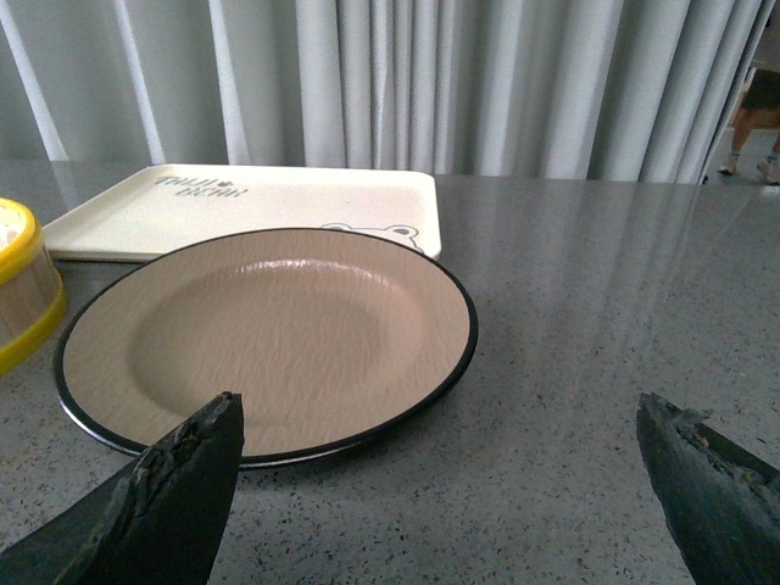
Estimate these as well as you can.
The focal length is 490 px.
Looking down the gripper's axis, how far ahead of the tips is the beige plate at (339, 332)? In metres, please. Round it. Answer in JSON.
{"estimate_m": 0.18}
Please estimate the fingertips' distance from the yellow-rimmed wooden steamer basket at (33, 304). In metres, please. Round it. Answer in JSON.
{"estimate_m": 0.33}
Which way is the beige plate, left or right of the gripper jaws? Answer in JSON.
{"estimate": "left"}
